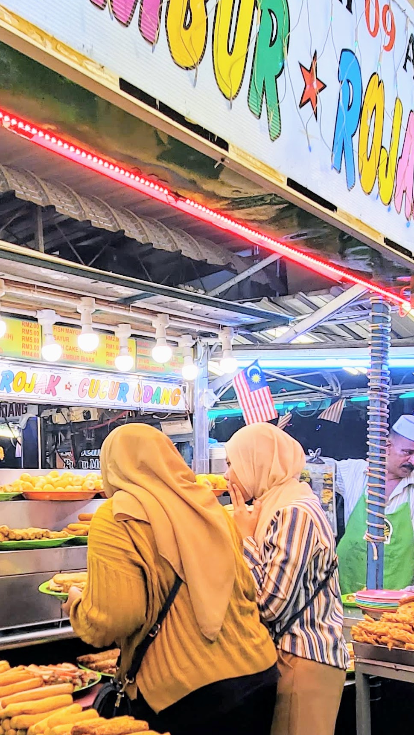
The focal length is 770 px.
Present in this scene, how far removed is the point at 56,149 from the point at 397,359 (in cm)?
1002

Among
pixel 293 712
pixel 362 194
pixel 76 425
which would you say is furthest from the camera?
pixel 76 425

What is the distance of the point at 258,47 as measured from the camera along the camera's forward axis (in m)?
3.31

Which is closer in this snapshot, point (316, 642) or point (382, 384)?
point (316, 642)

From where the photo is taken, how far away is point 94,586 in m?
2.73

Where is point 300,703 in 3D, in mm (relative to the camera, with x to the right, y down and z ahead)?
(446, 1585, 3429)

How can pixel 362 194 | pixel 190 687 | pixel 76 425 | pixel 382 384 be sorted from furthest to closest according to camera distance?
pixel 76 425 > pixel 382 384 > pixel 362 194 > pixel 190 687

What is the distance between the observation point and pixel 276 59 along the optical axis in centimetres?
341

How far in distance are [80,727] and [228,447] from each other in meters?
2.18

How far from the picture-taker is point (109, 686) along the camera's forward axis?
10.3 feet

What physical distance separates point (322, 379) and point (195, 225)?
8.67m

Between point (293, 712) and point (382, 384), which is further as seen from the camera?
point (382, 384)

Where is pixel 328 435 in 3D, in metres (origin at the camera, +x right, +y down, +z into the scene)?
(2.55, 1.58, 16.72)

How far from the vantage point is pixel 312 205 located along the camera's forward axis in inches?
148

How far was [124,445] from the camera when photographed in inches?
119

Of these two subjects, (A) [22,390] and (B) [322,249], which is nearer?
(B) [322,249]

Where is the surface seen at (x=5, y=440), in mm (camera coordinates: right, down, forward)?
(-2817, 1059, 10515)

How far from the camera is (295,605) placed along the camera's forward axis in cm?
348

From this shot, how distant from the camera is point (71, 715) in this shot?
230 centimetres

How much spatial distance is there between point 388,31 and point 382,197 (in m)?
0.77

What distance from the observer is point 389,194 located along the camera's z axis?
14.5ft

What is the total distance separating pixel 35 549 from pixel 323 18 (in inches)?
116

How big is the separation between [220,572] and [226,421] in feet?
48.6
